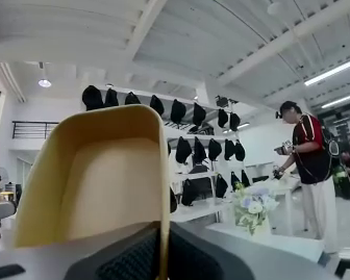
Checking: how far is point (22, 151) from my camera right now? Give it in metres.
It's roughly 5.307 m from the lens.

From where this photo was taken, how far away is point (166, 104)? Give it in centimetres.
Depth: 159.4 cm.

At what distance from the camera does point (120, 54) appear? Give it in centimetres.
Roughly 199.5 cm from the viewpoint.

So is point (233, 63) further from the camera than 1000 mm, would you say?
Yes

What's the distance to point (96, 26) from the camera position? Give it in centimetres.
Roughly 155.6 cm from the viewpoint.

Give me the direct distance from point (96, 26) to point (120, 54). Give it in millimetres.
~511 mm

